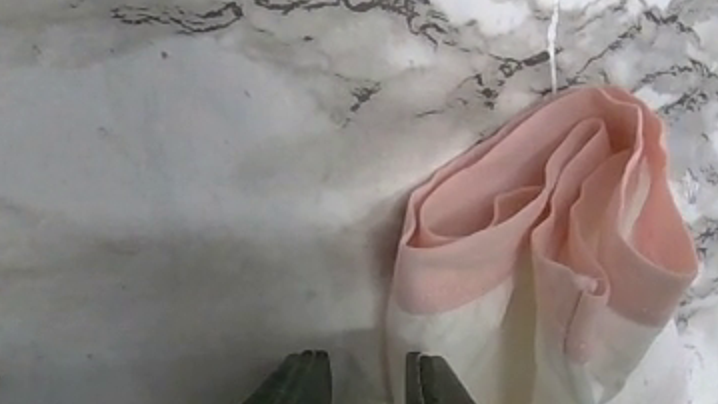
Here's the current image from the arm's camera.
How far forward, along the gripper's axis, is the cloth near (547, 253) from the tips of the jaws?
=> 29 mm
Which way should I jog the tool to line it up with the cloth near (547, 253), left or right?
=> right
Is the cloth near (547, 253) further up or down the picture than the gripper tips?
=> up
